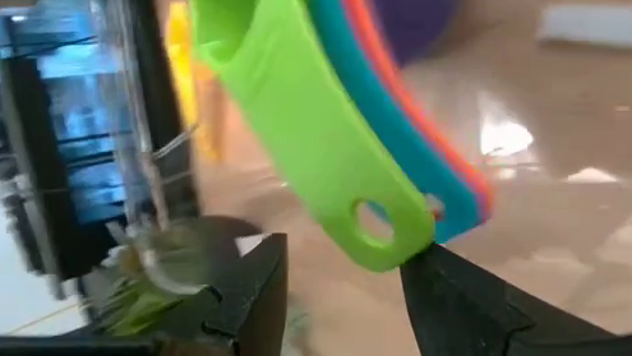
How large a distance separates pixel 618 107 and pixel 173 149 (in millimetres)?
400

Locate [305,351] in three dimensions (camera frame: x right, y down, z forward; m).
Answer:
(-0.008, 0.133, 0.317)

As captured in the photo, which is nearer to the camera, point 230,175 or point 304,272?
point 304,272

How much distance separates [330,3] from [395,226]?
0.167 feet

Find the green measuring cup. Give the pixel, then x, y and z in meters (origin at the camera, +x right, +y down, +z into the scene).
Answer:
(296, 114), at (-0.004, -0.015, 0.095)

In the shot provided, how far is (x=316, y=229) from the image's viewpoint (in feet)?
0.870

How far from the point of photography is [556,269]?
0.146 meters

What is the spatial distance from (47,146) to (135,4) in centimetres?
42.0

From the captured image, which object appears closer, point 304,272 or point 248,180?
point 304,272

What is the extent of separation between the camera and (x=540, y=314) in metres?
0.065

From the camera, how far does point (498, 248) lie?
162mm

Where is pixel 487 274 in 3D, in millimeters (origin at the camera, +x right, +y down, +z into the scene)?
(33, 19, 79)

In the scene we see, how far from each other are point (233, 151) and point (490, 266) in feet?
0.744

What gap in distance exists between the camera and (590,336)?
0.193ft

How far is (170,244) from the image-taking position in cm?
26.9

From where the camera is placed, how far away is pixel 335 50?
9.2 centimetres

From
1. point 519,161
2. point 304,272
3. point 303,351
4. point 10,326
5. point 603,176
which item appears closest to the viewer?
point 603,176

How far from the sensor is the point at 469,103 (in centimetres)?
15.8
